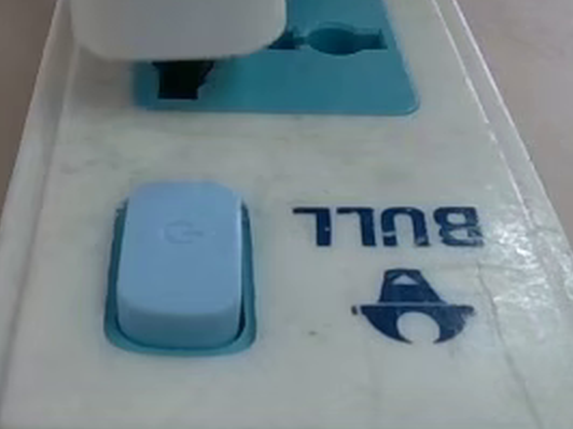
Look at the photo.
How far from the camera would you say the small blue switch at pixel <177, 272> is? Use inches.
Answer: Around 2.9 inches
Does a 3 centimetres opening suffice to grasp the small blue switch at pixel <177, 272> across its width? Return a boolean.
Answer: True
